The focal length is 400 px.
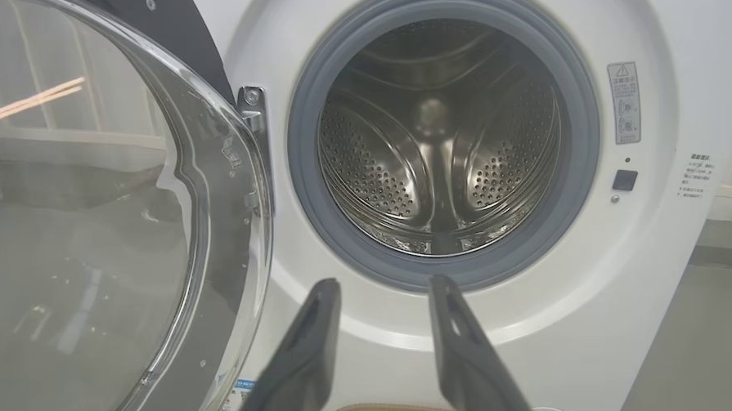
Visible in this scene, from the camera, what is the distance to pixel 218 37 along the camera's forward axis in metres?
0.382

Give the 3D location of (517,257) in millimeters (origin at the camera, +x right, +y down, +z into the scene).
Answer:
(178, 63, 463)

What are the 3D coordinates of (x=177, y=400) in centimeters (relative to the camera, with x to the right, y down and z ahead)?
(-13.4, 13.9, 28.8)

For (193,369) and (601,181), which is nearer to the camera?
(193,369)

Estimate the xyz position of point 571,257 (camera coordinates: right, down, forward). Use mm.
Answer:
(240, 62, 455)

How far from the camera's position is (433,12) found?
0.370 m

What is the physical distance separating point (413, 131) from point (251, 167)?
48.0 centimetres

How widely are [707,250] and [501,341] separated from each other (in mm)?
1083

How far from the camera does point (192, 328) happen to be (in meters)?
0.329

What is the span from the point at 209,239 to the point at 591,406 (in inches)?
20.97

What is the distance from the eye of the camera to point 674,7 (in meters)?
0.330

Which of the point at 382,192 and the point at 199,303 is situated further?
the point at 382,192

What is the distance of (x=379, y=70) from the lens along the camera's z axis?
675mm

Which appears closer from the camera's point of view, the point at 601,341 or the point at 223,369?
the point at 223,369

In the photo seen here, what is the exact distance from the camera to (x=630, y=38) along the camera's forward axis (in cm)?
35.8

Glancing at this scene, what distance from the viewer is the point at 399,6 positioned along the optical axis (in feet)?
1.216

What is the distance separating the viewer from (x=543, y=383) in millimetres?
508

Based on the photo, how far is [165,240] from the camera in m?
0.339

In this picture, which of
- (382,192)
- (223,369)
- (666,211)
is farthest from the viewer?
(382,192)

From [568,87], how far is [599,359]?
343 mm

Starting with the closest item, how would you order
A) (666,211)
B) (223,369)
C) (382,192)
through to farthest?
(223,369) < (666,211) < (382,192)

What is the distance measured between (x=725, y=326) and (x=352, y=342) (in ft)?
3.149

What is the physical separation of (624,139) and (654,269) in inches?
6.17
